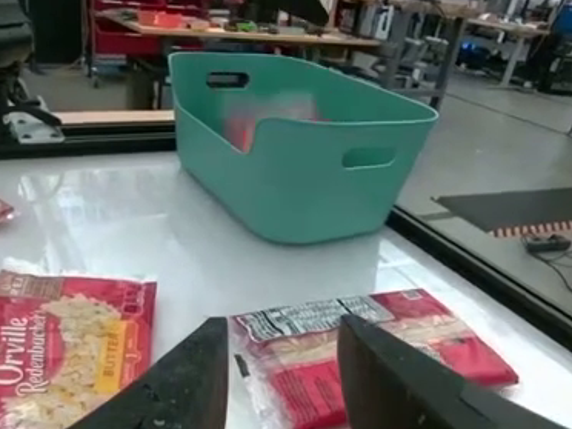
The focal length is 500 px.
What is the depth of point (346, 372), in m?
0.098
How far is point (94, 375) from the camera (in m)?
0.270
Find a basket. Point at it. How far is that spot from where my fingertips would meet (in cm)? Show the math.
Where the fingertips would meet: at (281, 335), depth ~ 10.9 cm
Basket: at (311, 186), depth ~ 41.5 cm
Ahead = object depth - fingertip depth = 41.5 - 10.9 = 30.6 cm
Right of the fingertips ~ 5.5 cm
Down from the fingertips ~ -7.1 cm
Total distance = sqrt(ahead**2 + right**2 + down**2) = sqrt(30.6**2 + 5.5**2 + (-7.1)**2) = 31.9 cm
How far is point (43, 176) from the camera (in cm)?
51.7
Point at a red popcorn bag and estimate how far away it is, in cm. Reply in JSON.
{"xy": [283, 337], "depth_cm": 31.6}
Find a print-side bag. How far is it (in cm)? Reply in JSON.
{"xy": [57, 346], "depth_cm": 28.4}
